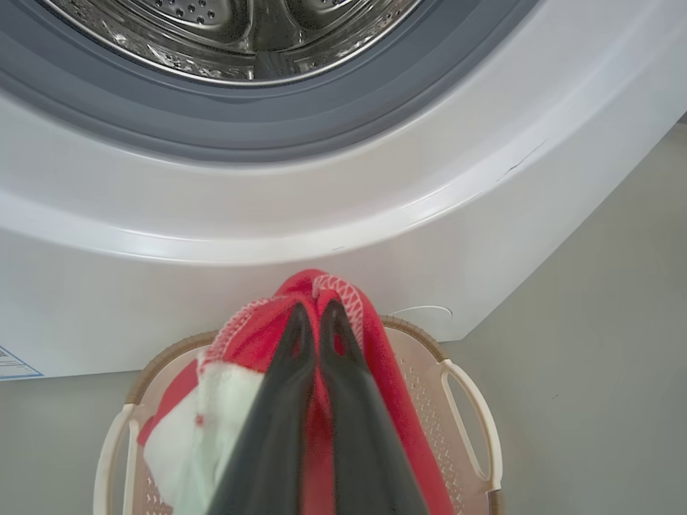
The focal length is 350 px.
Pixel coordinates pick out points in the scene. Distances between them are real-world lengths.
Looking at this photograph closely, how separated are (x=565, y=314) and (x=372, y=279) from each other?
0.454m

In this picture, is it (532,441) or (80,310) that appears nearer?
(80,310)

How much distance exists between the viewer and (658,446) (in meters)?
0.475

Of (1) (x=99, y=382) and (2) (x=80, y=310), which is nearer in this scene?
(2) (x=80, y=310)

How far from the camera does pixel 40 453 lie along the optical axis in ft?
1.112

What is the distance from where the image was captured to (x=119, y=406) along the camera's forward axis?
377mm

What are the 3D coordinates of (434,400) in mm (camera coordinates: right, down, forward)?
(82, 129, 320)

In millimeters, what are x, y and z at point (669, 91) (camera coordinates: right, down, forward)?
(195, -100, 203)

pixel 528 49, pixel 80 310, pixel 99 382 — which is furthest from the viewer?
pixel 99 382

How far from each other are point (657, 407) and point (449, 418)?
433mm

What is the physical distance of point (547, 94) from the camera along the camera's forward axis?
20.8cm

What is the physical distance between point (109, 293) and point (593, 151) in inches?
14.21

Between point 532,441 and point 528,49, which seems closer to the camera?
point 528,49

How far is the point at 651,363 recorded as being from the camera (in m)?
0.561

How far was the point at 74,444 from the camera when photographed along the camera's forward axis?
0.349 metres

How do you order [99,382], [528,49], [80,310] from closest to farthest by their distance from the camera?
1. [528,49]
2. [80,310]
3. [99,382]

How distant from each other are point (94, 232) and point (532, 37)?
0.946 feet

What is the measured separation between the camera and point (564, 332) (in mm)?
567

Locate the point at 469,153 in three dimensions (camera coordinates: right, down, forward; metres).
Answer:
(0.084, -0.069, 0.233)

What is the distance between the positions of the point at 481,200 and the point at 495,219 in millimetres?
31

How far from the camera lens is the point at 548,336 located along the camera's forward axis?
1.822 feet

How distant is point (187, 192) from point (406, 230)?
15.7 centimetres

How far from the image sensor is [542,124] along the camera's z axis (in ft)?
0.720
